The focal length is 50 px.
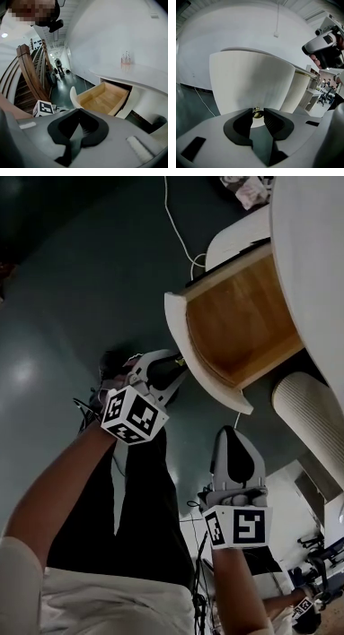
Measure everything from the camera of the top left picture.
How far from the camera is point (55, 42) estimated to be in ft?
7.695

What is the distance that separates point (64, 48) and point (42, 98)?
3.903 metres

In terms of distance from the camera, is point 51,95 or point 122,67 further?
point 51,95

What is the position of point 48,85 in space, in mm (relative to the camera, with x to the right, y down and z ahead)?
(-1252, 69, 1531)

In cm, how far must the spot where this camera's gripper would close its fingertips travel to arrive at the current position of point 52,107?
14.0

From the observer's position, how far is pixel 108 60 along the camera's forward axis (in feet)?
2.576

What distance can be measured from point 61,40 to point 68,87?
9.699 feet

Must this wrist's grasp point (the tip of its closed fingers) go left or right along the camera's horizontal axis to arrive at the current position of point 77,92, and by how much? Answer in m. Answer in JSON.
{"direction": "left", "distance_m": 0.174}

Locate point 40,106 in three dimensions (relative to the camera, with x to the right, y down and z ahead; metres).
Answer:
(-0.152, 0.080, 0.128)

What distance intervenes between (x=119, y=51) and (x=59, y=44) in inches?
160.22

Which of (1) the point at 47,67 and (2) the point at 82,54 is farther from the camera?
(1) the point at 47,67

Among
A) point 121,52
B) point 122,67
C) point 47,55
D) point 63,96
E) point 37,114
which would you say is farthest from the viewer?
point 47,55

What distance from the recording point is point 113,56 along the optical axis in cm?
65.6

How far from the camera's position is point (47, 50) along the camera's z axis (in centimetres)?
293.1

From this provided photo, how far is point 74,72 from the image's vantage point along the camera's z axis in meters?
3.122

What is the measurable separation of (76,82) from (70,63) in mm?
1870

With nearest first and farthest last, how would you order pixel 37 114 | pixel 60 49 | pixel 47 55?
pixel 37 114 → pixel 47 55 → pixel 60 49

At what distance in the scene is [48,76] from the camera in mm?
1616

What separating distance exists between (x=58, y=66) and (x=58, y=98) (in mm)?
2775

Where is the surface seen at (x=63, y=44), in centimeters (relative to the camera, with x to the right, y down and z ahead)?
(-151.0, -307.6, 297.5)

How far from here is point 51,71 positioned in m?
1.799

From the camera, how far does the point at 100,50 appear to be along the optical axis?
0.811m

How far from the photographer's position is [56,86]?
1.991 m

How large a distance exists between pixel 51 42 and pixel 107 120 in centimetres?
404.9

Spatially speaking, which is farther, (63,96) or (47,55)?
(47,55)

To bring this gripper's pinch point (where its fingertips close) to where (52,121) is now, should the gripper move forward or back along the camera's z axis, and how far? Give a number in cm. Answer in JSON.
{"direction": "back", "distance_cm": 5.9}

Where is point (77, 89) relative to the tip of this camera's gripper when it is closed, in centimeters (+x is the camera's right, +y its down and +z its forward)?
(-18.1, 13.8, 150.4)
